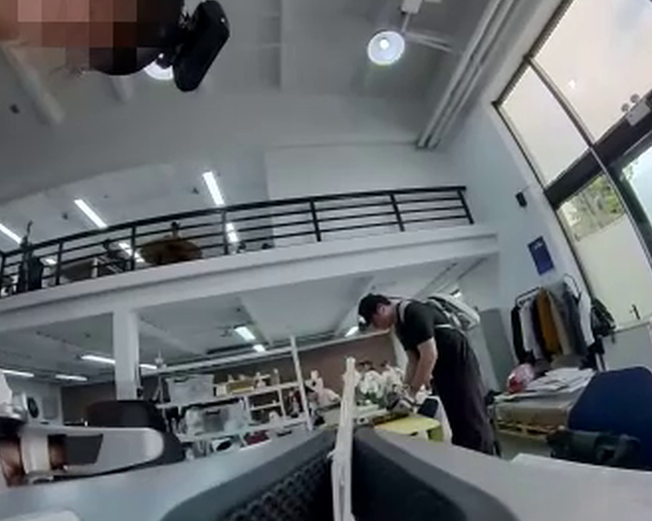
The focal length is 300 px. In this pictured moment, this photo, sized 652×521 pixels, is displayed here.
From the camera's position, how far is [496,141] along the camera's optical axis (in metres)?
3.886

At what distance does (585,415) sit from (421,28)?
5.279m

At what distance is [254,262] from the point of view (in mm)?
3682

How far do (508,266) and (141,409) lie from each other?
453.9 cm

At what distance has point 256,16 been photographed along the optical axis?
3.867 metres

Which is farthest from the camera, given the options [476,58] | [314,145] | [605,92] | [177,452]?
[314,145]

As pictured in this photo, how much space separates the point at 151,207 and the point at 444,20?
6840 mm

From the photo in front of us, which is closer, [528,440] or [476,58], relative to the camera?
[528,440]

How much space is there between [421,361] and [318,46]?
4.956 metres

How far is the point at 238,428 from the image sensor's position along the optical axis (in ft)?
10.290

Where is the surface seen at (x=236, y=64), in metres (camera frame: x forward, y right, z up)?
(4.569, -1.534, 3.306)

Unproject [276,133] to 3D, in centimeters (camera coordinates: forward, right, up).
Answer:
(493.2, -85.5, 215.4)

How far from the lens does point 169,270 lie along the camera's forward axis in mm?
3567

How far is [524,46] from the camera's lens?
10.136ft

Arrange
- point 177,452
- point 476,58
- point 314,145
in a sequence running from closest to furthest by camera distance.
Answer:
point 177,452
point 476,58
point 314,145

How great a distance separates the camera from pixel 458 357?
1758mm

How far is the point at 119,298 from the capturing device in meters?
3.454

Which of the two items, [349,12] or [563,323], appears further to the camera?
[349,12]

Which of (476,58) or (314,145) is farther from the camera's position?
(314,145)

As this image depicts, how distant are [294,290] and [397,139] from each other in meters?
3.293

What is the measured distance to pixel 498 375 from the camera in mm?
3793

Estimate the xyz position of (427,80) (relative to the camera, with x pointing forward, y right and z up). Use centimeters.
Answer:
(496.5, 180.1, 338.2)

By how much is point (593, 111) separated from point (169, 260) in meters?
5.904
